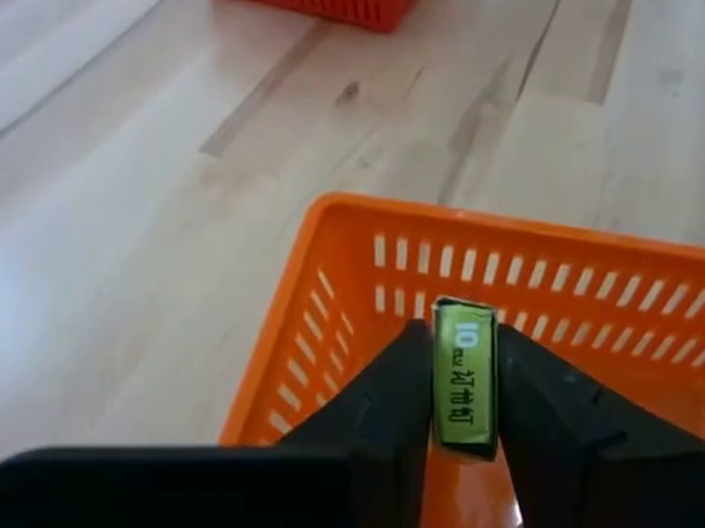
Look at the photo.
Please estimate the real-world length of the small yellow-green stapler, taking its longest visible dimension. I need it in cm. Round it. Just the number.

3

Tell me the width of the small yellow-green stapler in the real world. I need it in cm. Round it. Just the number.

1

